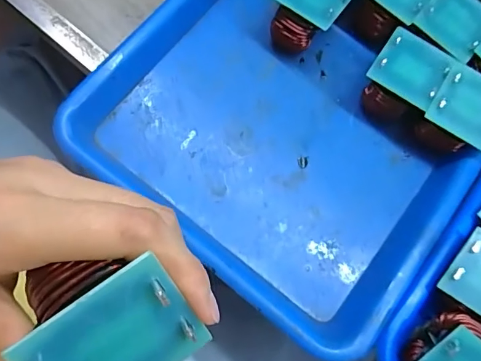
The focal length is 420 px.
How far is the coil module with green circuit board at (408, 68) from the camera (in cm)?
30.6
